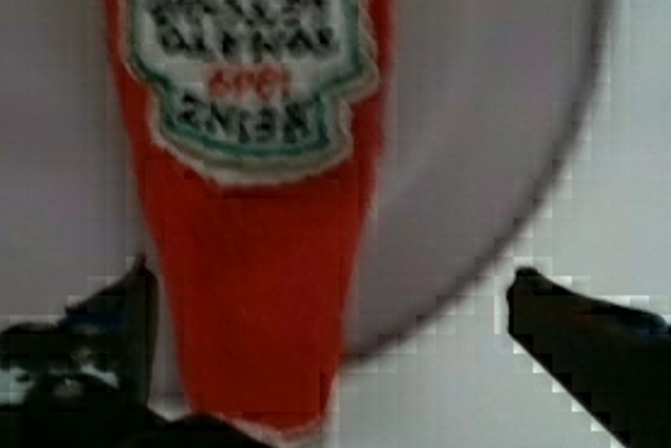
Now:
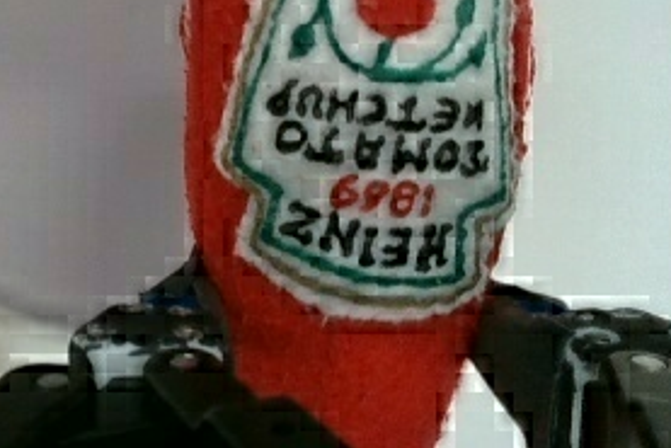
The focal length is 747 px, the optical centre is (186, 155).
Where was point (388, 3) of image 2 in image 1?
moved
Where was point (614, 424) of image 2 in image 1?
on the gripper
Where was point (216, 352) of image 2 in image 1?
on the gripper
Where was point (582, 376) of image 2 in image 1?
on the gripper
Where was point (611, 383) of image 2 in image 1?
on the gripper
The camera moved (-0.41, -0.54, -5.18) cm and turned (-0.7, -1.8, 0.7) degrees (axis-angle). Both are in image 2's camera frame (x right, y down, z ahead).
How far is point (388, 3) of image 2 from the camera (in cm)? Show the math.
Match in image 1: it moved, so can't triangulate
Estimated depth ≈ 11.6 cm
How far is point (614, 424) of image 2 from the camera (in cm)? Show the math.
Match in image 1: it moves with the camera, so can't triangulate
Estimated depth ≈ 10.3 cm
